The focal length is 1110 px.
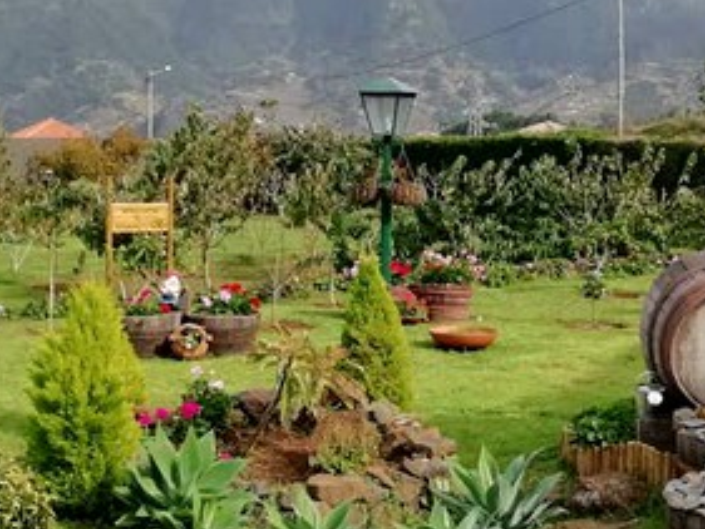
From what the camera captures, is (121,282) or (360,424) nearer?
(360,424)

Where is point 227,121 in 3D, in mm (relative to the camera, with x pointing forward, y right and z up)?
(21439, -2428, 2775)

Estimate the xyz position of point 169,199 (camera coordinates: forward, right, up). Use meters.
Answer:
(17.08, -2.82, 1.01)

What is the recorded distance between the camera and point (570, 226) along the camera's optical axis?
23.7 meters

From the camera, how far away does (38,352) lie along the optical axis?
8.30 metres

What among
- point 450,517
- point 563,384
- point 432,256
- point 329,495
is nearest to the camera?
point 450,517

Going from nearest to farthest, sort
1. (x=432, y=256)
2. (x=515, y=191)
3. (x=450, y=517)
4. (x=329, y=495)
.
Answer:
(x=450, y=517) → (x=329, y=495) → (x=432, y=256) → (x=515, y=191)

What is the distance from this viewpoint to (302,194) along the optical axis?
20283mm

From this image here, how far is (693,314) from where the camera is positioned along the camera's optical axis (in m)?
7.89

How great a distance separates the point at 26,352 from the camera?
560 inches

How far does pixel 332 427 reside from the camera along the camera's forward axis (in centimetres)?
906

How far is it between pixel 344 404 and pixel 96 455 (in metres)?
2.38

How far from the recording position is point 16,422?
10.7 metres

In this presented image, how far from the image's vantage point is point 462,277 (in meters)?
19.6

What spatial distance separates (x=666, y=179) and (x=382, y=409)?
732 inches

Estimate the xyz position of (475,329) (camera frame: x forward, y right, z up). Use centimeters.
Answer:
(1439, 158, -83)

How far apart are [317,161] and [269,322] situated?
11.4m

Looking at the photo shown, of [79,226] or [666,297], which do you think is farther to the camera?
[79,226]

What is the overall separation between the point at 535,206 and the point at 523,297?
539 cm

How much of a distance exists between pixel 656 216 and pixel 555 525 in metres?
17.2

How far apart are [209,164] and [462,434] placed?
9.60 meters

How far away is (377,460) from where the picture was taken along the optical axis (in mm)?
8801

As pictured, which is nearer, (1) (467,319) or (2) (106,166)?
(1) (467,319)
